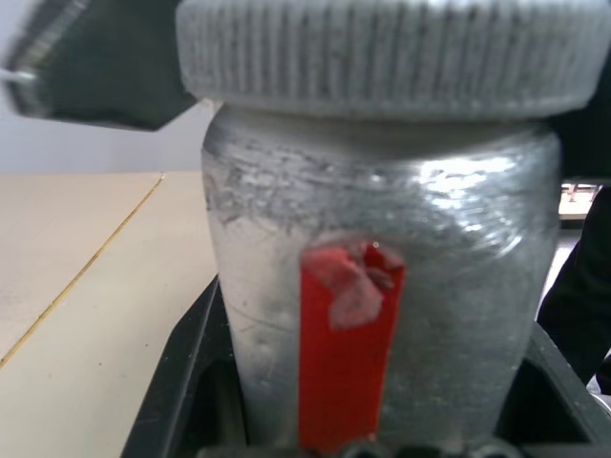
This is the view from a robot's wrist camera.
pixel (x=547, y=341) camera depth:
6.5 cm
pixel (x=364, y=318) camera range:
5.6 cm
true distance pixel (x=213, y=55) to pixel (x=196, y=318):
4.5 cm
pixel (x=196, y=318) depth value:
6.9 cm
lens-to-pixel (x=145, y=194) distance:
45.0 cm
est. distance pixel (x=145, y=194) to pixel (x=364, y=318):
44.5 cm
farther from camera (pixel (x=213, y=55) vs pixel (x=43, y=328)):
Pixel (x=43, y=328)
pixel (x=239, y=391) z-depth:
6.2 cm
